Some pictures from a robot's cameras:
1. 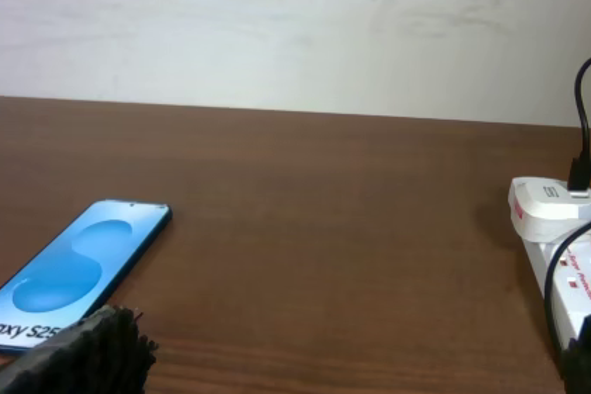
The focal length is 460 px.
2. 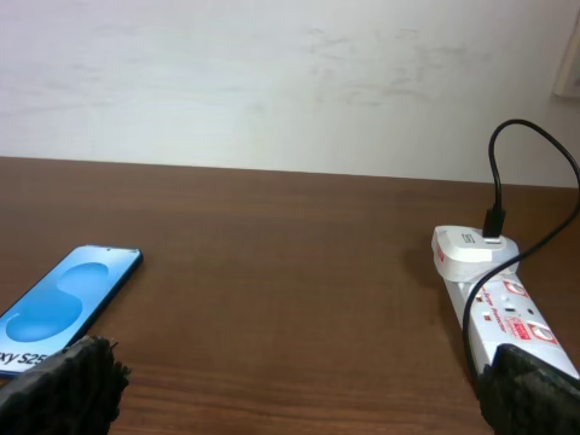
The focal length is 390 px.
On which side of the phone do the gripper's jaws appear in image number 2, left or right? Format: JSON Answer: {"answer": "right"}
